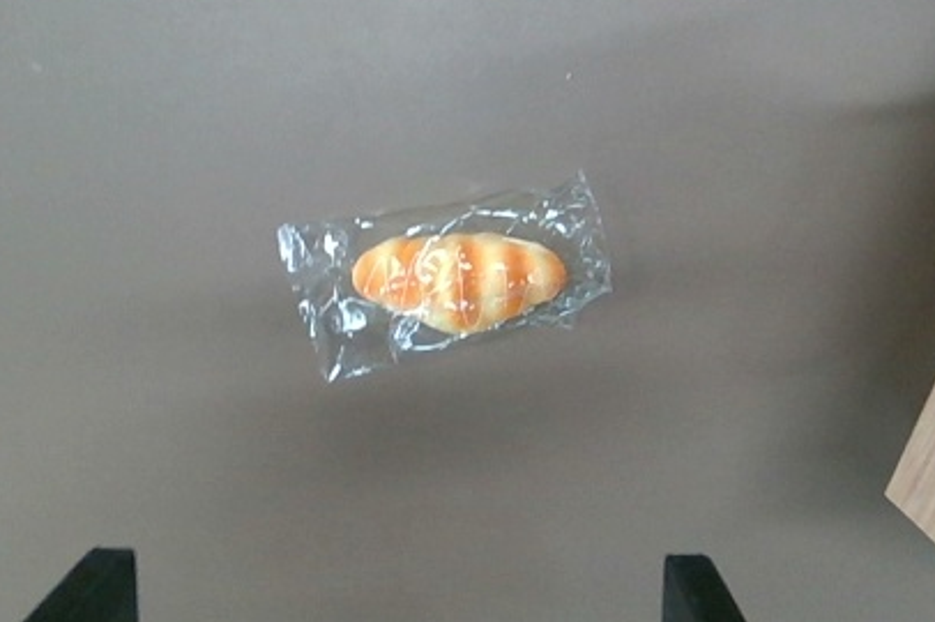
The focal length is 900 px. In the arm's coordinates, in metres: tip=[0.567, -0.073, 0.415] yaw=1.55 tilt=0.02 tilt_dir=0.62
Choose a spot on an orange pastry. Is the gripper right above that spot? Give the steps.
Orange pastry: pixel (461, 282)
Spot straight below the gripper: (427, 200)
Offset right in the image: about 0.021 m
Offset up in the image: about -0.046 m
Image right, in the arm's axes = (cos(yaw), sin(yaw)) = (cos(1.55), sin(1.55)) = (0.021, 1.000)
Image up, in the arm's axes = (-sin(yaw), cos(yaw)) = (-1.000, 0.021)
Move = offset right * image right + offset up * image up = 0.021 * (0.021, 1.000) + (-0.046) * (-1.000, 0.021) = (0.046, 0.020) m
Goal = tip + move = (0.567, -0.073) + (0.046, 0.020) = (0.613, -0.053) m
Length of the move = sqrt(0.046^2 + 0.020^2) = 0.050 m
Lined up (within 0.02 m)? 0.050 >= 0.02, so no
